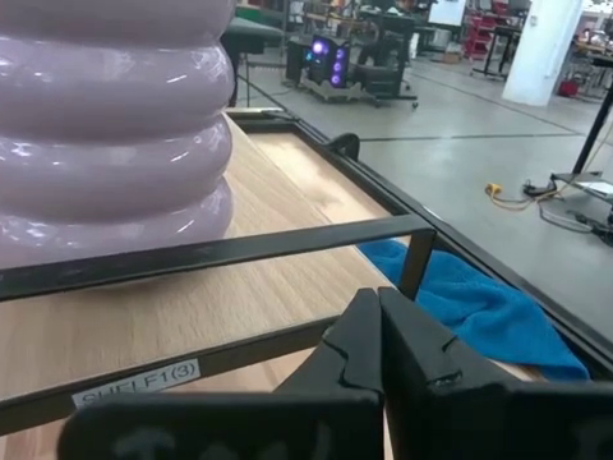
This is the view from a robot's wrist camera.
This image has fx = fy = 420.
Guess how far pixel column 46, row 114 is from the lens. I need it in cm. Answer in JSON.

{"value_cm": 10.9}

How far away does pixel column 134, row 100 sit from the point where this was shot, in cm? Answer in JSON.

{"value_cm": 11.5}

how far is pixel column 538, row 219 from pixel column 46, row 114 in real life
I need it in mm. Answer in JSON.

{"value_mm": 3143}

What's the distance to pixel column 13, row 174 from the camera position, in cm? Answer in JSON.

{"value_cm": 11.7}

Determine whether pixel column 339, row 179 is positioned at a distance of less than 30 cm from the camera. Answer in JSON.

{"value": false}

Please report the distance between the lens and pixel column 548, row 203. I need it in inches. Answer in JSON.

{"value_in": 119.1}

